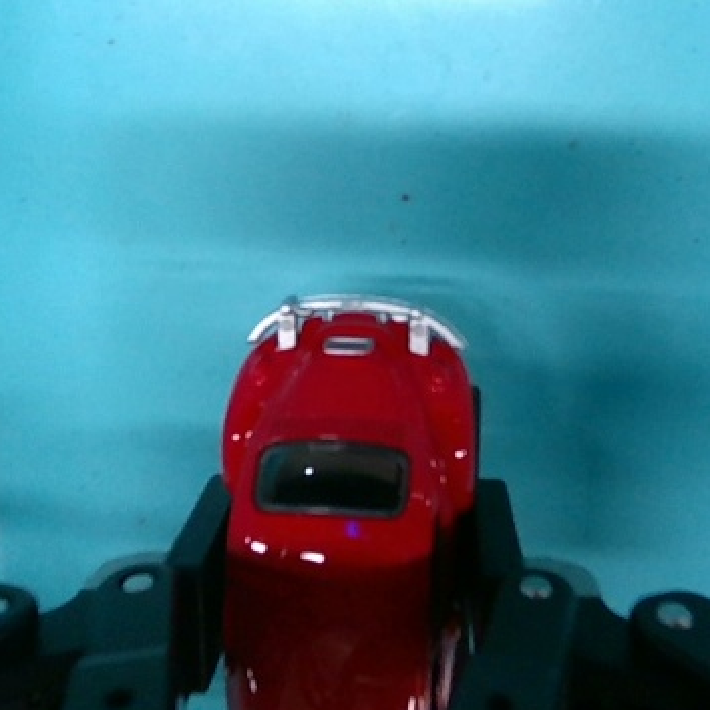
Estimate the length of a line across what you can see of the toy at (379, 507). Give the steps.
True size: about 4.1 cm
Endpoints: (232, 507), (471, 507)
Apparent size = 471 - 232 = 239 px
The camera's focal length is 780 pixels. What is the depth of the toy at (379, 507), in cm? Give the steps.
Distance = focal length * true size / apparent size = 780 * 4.1 / 239 = 13.4 cm
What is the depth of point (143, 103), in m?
0.180
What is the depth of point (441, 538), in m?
0.124
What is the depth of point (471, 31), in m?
0.175
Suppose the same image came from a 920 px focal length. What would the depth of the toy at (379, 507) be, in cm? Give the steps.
Distance = focal length * true size / apparent size = 920 * 4.1 / 239 = 15.8 cm
